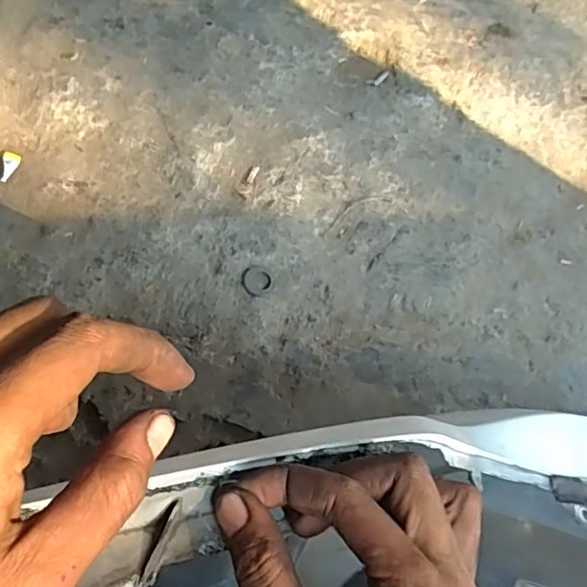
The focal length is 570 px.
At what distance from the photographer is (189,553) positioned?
0.218 metres

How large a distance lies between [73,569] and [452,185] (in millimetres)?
838

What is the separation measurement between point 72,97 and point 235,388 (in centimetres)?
56.1

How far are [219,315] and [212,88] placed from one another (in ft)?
1.324

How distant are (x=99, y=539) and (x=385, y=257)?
2.284ft

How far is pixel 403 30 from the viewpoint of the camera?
3.372 ft

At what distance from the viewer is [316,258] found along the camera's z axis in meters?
0.811

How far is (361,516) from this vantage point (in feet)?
0.676

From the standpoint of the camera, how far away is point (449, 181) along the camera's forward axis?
2.946 ft

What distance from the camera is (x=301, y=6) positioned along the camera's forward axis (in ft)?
3.428

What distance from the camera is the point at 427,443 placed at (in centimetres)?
27.8

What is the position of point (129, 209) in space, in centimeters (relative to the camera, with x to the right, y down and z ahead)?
(-24.1, -12.1, 83.2)

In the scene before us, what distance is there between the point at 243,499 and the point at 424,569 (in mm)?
72

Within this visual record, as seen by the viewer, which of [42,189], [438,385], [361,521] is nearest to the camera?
[361,521]

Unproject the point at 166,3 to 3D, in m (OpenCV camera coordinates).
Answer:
(-0.226, -0.504, 1.034)

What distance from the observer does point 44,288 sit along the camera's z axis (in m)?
0.752

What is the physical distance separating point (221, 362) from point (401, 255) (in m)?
0.297

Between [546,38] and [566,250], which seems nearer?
[566,250]

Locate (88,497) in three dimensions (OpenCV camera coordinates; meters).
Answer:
(-0.060, 0.059, 0.159)

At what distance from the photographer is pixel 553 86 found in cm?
99.8

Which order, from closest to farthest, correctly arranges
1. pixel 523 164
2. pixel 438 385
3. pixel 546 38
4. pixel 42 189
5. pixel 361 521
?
pixel 361 521 < pixel 438 385 < pixel 42 189 < pixel 523 164 < pixel 546 38

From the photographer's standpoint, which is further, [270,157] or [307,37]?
[307,37]

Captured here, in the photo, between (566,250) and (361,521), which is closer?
(361,521)
